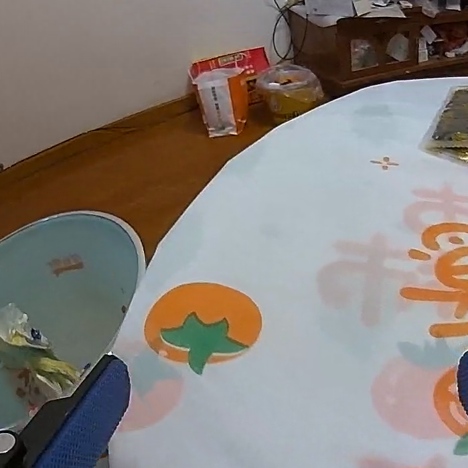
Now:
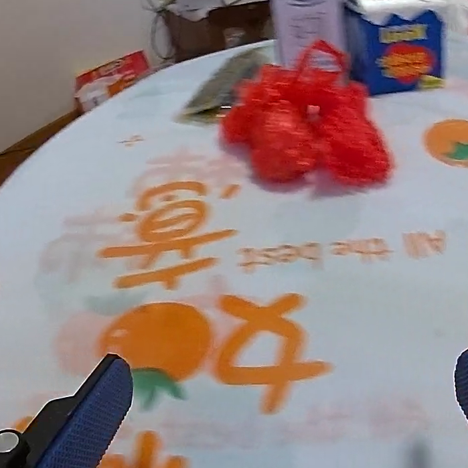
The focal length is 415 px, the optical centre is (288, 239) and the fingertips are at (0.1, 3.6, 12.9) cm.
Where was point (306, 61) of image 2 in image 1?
out of view
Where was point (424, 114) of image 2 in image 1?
out of view
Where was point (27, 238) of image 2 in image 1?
[284, 256]
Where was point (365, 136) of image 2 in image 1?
out of view
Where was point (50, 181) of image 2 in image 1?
[289, 189]
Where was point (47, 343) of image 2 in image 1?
[364, 396]
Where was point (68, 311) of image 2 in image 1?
[380, 358]
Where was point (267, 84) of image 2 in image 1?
out of view
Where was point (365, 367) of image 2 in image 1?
out of view
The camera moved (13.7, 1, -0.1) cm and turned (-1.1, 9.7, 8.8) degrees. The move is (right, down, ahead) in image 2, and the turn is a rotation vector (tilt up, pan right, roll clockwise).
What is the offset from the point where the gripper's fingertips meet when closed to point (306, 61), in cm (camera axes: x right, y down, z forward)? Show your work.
Match in image 1: out of view, so can't triangulate
Estimated depth: about 24.4 cm
Right of the camera: about 1.2 cm
Down from the camera: about -11.3 cm
From the fingertips = (right, down, depth) - fingertips = (1.2, -11.3, 24.4) - (0.1, 3.6, 12.9) = (1.1, -14.9, 11.5) cm
Between the fingers? no
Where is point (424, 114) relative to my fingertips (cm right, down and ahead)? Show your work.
Match in image 1: out of view, so can't triangulate
Estimated depth: about 28.9 cm
Right of the camera: about 10.2 cm
Down from the camera: about -9.4 cm
From the fingertips = (right, down, depth) - fingertips = (10.2, -9.4, 28.9) - (0.1, 3.6, 12.9) = (10.1, -13.0, 16.0) cm
Between the fingers? no
